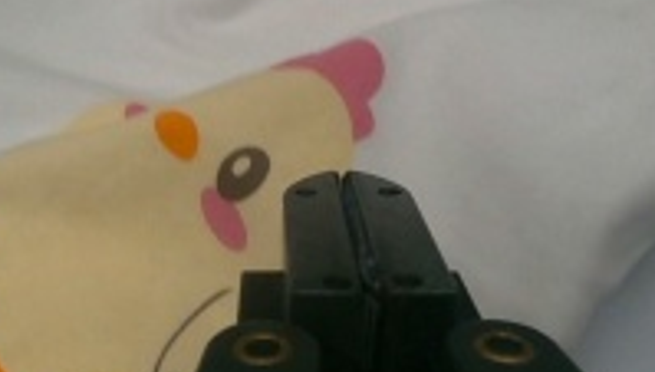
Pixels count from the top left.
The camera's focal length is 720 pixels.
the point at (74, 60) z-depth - 0.19 meters
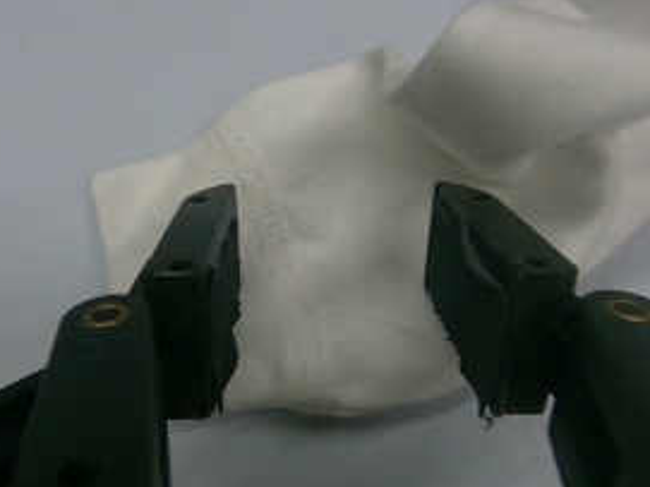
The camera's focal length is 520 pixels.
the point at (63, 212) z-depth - 0.12 meters
